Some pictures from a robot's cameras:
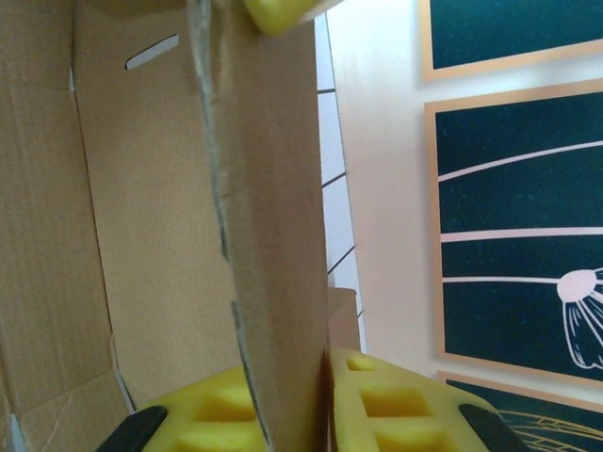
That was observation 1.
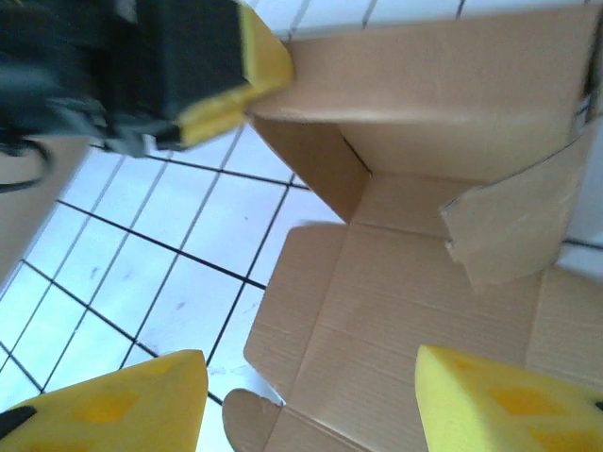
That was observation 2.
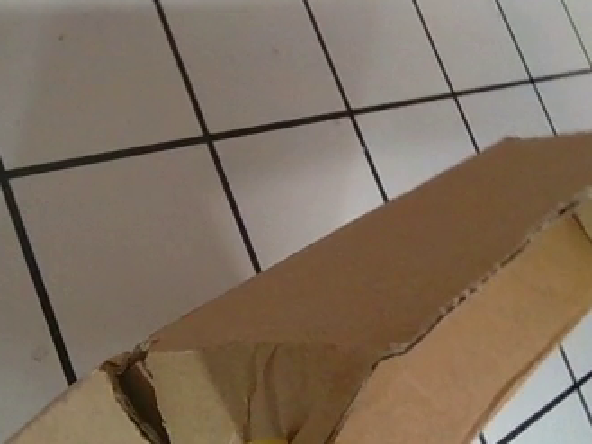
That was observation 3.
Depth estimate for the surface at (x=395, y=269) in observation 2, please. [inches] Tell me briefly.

It's about 11.1 in away.

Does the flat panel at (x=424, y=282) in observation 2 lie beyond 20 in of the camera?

no

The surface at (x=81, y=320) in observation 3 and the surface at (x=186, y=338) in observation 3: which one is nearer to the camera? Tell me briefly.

Going with the surface at (x=186, y=338) in observation 3.

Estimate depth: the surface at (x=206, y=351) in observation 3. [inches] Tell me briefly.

The surface at (x=206, y=351) in observation 3 sits about 4.4 in away.

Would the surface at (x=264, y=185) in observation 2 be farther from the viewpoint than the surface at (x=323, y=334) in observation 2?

yes

